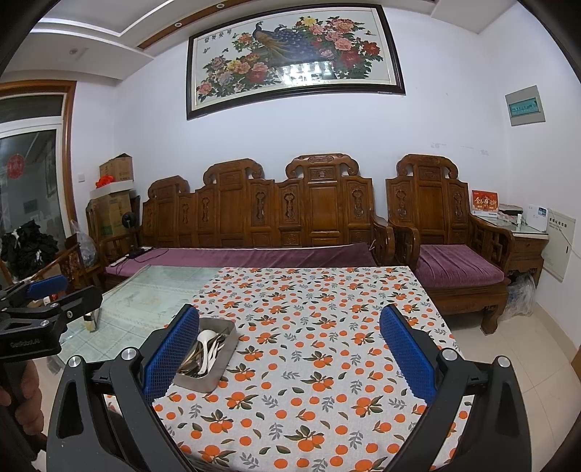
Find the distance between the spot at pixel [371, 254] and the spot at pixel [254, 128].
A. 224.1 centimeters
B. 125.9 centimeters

B

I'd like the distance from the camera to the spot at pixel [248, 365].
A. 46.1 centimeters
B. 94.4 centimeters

A

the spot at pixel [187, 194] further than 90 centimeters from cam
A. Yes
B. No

A

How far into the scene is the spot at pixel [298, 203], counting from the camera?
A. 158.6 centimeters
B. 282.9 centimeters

A

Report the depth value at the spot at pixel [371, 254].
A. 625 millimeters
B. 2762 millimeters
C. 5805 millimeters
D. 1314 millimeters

D

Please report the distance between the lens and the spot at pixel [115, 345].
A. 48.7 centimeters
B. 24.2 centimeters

A

